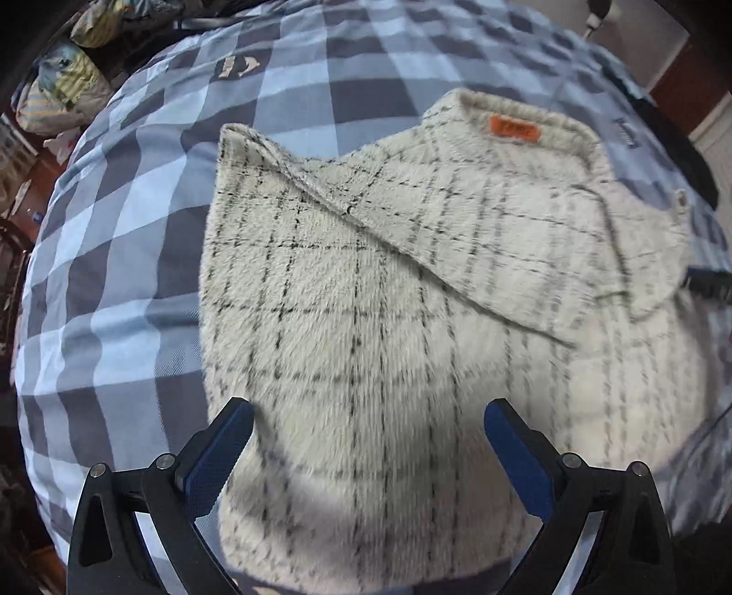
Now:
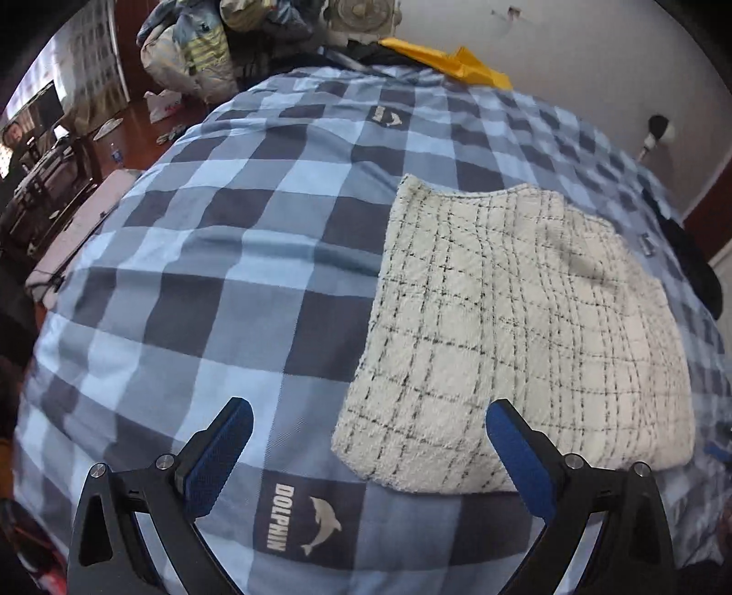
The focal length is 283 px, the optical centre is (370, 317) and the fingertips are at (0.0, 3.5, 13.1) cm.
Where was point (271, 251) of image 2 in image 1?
[119, 331]
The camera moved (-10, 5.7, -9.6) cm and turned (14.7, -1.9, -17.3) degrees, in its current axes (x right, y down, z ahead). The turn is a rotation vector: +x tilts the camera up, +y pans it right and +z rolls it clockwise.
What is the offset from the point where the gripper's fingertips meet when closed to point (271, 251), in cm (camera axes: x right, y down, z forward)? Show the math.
In image 1: (119, 331)
Lens distortion: too large to triangulate
Depth by eye ≈ 26.0 cm
Right of the camera ≈ -9.8 cm
Down from the camera ≈ -6.5 cm
From the fingertips = (right, down, depth) - fingertips = (-9.8, -6.5, 26.0) - (0.0, 3.5, 13.1) = (-9.8, -10.0, 12.9) cm
Between the fingers? no
